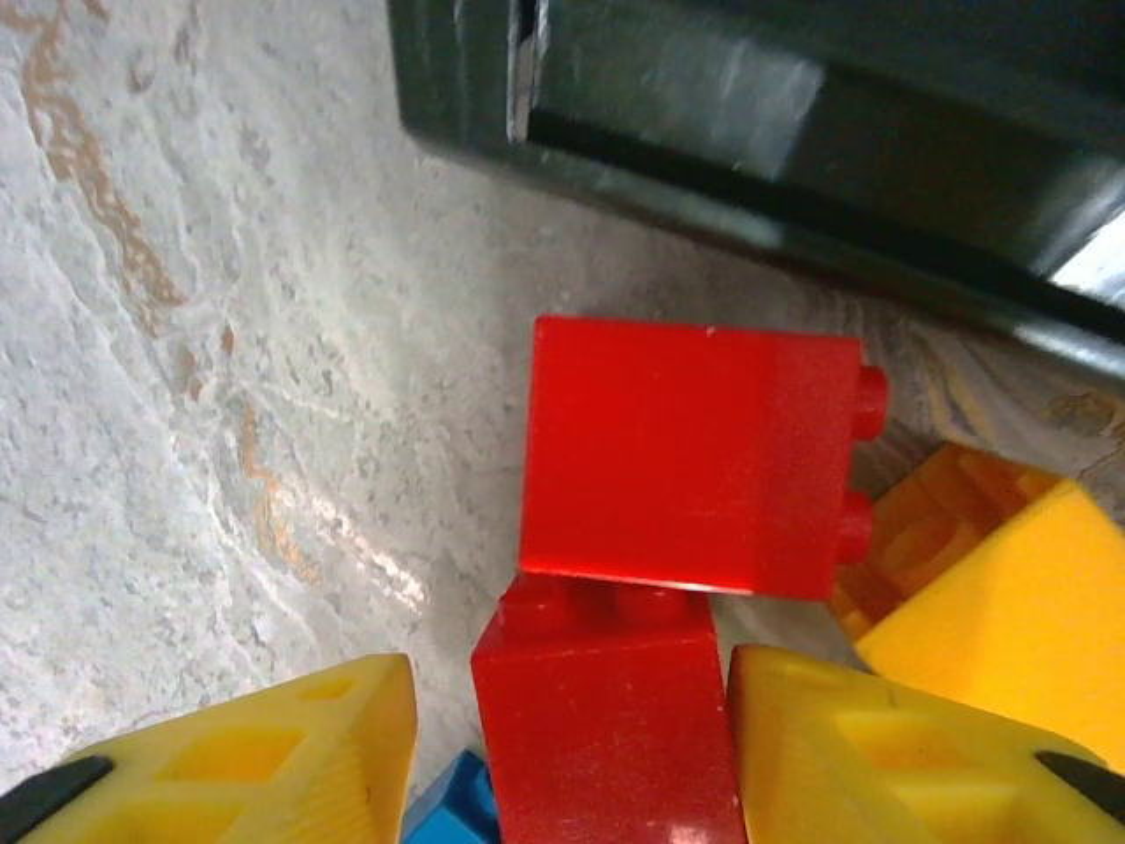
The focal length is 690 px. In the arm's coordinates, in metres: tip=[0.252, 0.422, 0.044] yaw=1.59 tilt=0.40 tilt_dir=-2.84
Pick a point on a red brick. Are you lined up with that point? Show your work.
Red brick: pixel (598, 774)
Spot straight below the gripper: (572, 682)
Offset right in the picture ~ 0.004 m
Offset up in the picture ~ -0.007 m
Picture right, in the arm's axes = (cos(yaw), sin(yaw)) = (cos(1.59), sin(1.59)) = (-0.019, 1.000)
Picture up, in the arm's axes = (-sin(yaw), cos(yaw)) = (-1.000, -0.019)
Move = offset right * picture right + offset up * picture up = 0.004 * (-0.019, 1.000) + (-0.007) * (-1.000, -0.019) = (0.007, 0.004) m
Goal = tip + move = (0.252, 0.422) + (0.007, 0.004) = (0.259, 0.426) m
Length of the move = sqrt(0.007**2 + 0.004**2) = 0.008 m
Lined up (within 0.02 m)? 0.008 < 0.02, so yes
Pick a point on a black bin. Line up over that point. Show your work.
Black bin: pixel (791, 123)
Spot straight below the gripper: (572, 682)
Offset right in the picture ~ 0.026 m
Offset up in the picture ~ 0.067 m
Picture right, in the arm's axes = (cos(yaw), sin(yaw)) = (cos(1.59), sin(1.59)) = (-0.019, 1.000)
Picture up, in the arm's axes = (-sin(yaw), cos(yaw)) = (-1.000, -0.019)
Move = offset right * picture right + offset up * picture up = 0.026 * (-0.019, 1.000) + 0.067 * (-1.000, -0.019) = (-0.067, 0.025) m
Goal = tip + move = (0.252, 0.422) + (-0.067, 0.025) = (0.185, 0.447) m
Length of the move = sqrt((-0.067)**2 + 0.025**2) = 0.072 m
Lined up before moving (within 0.02 m)? 0.072 >= 0.02, so no
